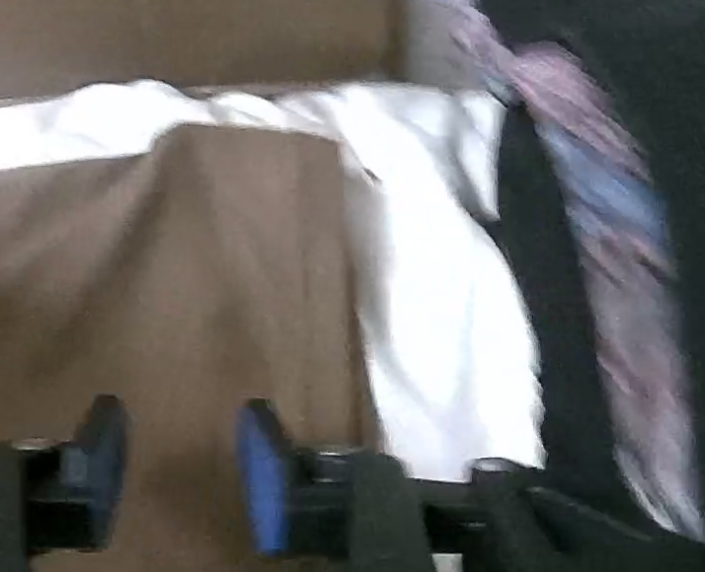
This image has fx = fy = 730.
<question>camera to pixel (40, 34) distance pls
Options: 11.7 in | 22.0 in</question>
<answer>11.7 in</answer>
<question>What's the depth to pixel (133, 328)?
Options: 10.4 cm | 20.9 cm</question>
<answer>20.9 cm</answer>
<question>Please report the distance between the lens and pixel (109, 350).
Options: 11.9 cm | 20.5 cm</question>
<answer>20.5 cm</answer>
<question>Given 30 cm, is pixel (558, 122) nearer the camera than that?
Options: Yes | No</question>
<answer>Yes</answer>
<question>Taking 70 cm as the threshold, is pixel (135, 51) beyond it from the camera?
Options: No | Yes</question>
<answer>No</answer>
